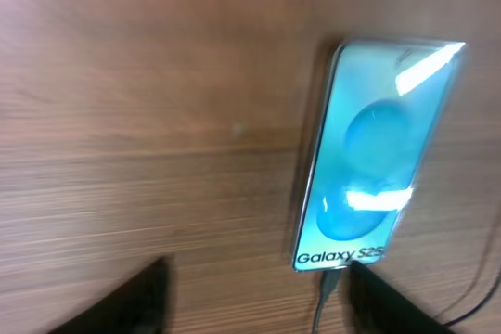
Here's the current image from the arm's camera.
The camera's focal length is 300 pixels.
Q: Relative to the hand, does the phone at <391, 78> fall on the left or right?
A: right
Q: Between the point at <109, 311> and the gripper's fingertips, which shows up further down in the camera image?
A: the point at <109, 311>
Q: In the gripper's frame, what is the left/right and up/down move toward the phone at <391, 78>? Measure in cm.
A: 6.3 centimeters to the right, 4.7 centimeters up
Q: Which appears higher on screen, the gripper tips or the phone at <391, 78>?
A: the phone at <391, 78>
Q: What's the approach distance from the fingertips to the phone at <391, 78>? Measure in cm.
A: 7.9 centimeters
